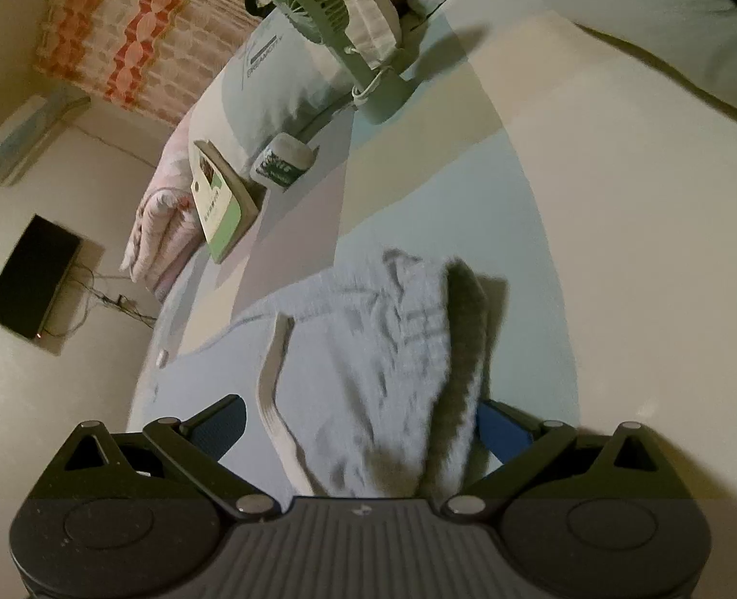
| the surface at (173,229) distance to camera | 1045 mm. |
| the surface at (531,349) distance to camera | 136 mm. |
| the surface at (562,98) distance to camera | 170 mm. |
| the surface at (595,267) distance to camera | 126 mm. |
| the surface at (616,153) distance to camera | 131 mm. |
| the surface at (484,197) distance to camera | 194 mm. |
